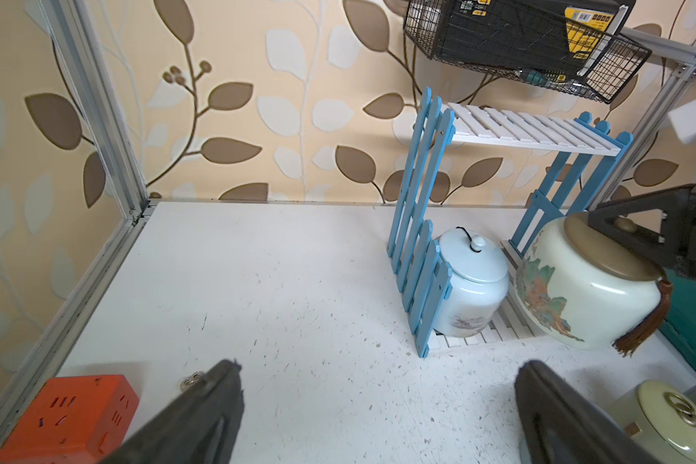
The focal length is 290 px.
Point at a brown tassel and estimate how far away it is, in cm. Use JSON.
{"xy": [642, 331], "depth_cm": 31.0}
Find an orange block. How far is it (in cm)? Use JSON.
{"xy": [71, 426], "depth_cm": 24.3}
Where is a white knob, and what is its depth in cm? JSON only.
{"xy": [478, 242], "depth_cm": 38.7}
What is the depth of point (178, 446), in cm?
6.7
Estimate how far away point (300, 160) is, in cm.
60.9
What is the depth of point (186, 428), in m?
0.07
